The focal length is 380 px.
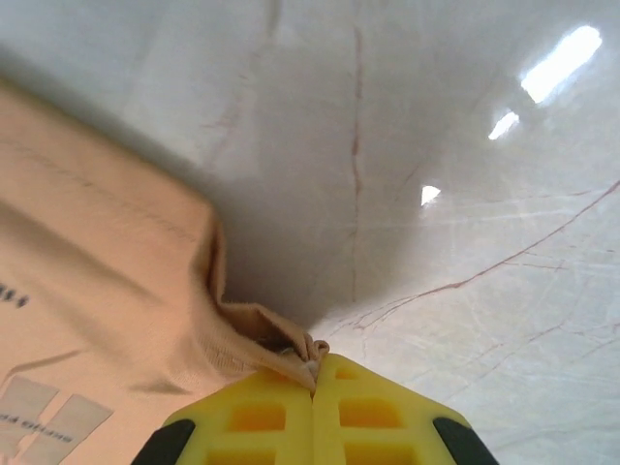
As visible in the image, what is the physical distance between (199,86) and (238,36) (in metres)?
0.01

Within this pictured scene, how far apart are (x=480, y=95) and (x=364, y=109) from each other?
1.9cm

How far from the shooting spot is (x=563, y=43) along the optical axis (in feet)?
0.19

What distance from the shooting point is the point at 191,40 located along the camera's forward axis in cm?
6.4

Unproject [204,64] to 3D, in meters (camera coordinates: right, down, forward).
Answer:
(-0.018, -0.030, 0.066)

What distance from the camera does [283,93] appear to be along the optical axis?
2.66 inches

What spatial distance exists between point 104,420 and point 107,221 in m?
0.11

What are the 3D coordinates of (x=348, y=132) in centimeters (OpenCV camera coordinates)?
(0.8, -1.9, 7.0)

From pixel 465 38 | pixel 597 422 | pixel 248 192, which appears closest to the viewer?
pixel 465 38

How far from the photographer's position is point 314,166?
0.247 ft

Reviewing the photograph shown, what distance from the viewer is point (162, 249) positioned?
0.296 feet

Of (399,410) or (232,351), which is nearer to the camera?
(399,410)

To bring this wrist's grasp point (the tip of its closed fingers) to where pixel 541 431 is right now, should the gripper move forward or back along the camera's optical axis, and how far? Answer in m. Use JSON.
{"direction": "forward", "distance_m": 0.028}

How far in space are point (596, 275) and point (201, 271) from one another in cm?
8.8

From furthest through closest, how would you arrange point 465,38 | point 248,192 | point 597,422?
point 597,422, point 248,192, point 465,38

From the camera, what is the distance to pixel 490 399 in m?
0.11

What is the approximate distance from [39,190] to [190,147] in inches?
1.52

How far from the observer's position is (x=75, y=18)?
0.07 m

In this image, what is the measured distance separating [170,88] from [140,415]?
0.13 metres

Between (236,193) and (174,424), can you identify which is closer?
(174,424)

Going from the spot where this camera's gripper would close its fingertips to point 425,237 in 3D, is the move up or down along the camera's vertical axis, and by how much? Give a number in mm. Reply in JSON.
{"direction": "up", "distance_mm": 34}

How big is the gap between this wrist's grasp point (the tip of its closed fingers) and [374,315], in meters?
0.02

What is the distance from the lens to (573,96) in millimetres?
62

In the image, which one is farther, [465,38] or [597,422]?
[597,422]

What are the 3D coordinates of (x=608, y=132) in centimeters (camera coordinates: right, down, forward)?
(5.2, -1.7, 6.4)

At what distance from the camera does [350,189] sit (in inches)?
3.05

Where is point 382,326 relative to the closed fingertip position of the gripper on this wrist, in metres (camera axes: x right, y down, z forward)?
(0.019, -0.010, 0.008)
